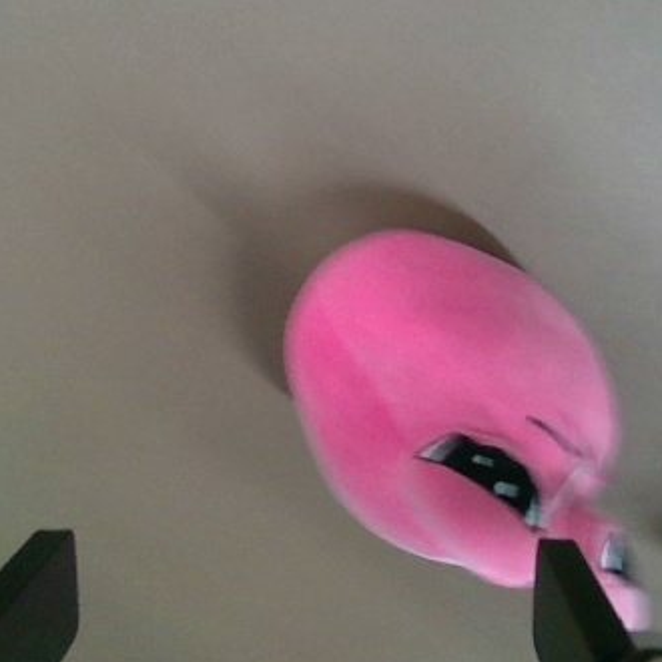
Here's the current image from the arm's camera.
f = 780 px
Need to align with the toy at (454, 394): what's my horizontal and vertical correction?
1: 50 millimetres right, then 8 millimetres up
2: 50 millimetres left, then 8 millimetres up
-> 1
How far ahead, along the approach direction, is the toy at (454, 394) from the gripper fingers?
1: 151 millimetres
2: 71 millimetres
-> 1
